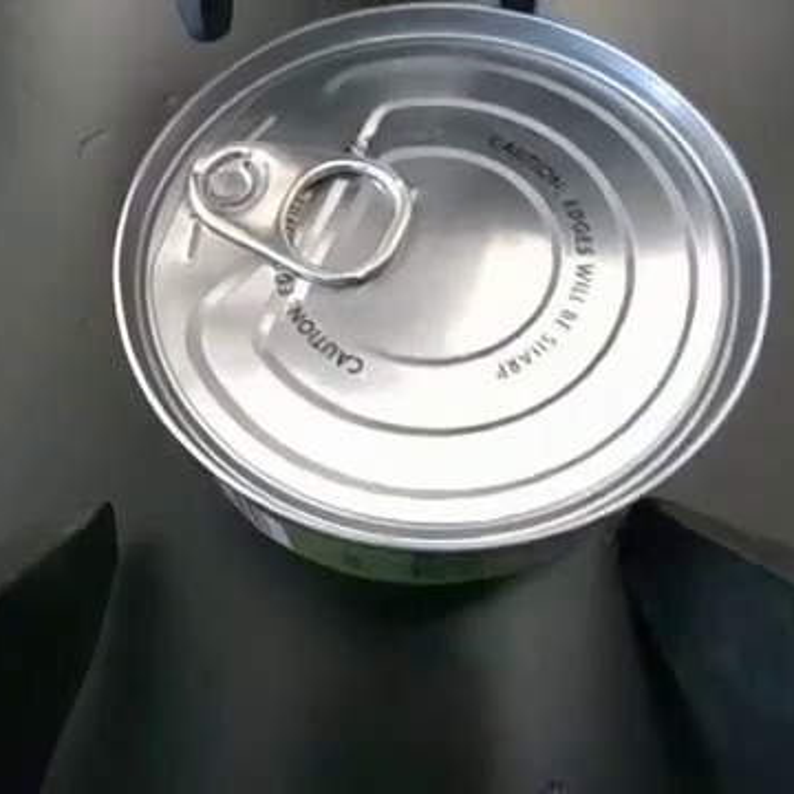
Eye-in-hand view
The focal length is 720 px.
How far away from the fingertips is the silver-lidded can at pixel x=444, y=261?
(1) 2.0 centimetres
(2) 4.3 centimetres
2
